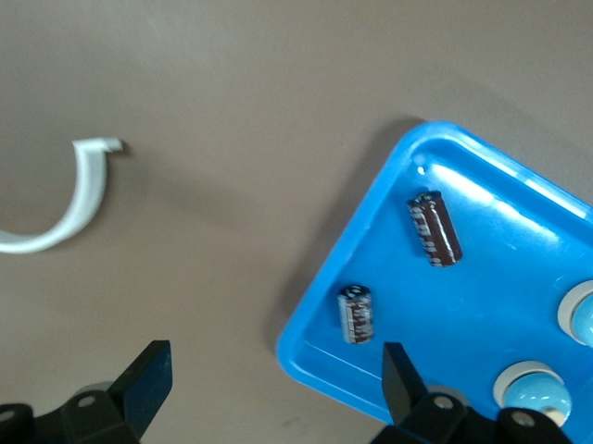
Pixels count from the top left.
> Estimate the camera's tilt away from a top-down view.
15°
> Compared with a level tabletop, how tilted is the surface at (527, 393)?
40°
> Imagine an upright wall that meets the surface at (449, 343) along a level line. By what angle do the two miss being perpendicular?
0°
